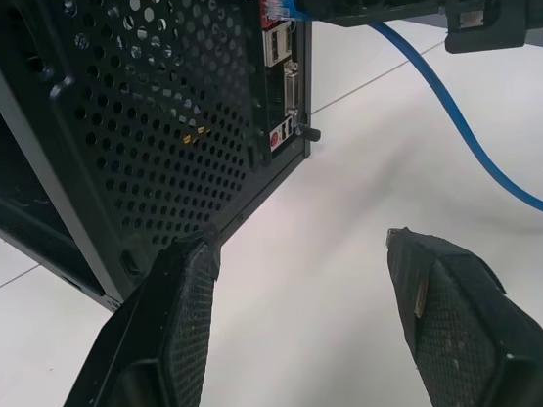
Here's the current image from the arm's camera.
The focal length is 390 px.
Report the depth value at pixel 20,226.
27.6 cm.
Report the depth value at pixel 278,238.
25.8 cm.
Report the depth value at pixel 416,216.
26.1 cm.
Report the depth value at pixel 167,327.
6.3 cm.
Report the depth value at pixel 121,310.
6.7 cm.
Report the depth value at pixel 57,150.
13.8 cm.
